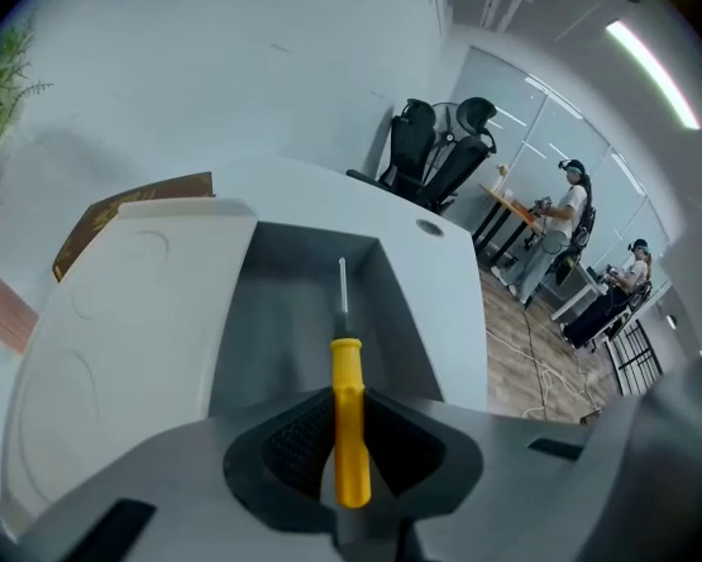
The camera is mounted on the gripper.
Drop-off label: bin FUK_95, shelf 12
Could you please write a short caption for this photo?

A gripper holds a yellow-handled tool above an open box on a white table, with two people working in the background.

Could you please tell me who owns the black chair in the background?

I'm sorry, but I can't tell who owns the chair from a photo.

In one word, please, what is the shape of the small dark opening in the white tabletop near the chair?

Oval

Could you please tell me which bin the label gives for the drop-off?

Bin FUK_95

In terms of distance from the camera, does the screwdriver at (344, 372) exceed the grey container at (275, 334)?

No

